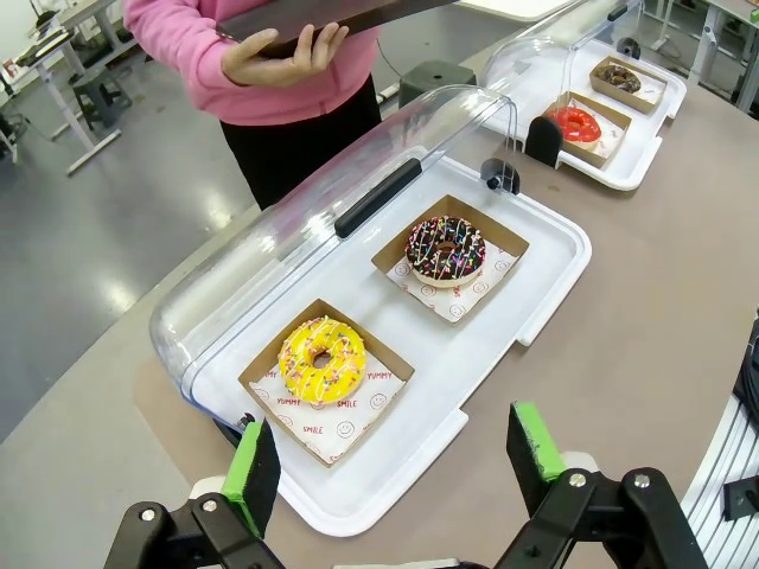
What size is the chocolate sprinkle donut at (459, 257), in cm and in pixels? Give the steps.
Real size ≈ 9.1 cm
Opposite edges: (406, 247), (484, 247)
Size in the image = 484 - 406 = 78 px
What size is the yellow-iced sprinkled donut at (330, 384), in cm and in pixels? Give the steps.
Real size ≈ 9.1 cm
Opposite edges: (292, 392), (353, 331)
Size in the image = sqrt((353 - 292)^2 + (392 - 331)^2) = 86 px
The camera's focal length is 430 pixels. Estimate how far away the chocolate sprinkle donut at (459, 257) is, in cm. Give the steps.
Distance from the camera = focal length * real size / size in the image = 430 * 9.1 / 78 = 50.2 cm
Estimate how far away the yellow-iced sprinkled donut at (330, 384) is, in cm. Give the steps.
Distance from the camera = focal length * real size / size in the image = 430 * 9.1 / 86 = 45.5 cm
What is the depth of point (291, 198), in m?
0.37
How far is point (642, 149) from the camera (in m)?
0.59
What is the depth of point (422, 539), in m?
0.36
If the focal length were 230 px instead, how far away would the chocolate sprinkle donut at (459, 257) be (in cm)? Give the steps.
Distance from the camera = focal length * real size / size in the image = 230 * 9.1 / 78 = 26.8 cm
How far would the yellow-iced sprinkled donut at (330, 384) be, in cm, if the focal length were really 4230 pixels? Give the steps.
Distance from the camera = focal length * real size / size in the image = 4230 * 9.1 / 86 = 447.6 cm
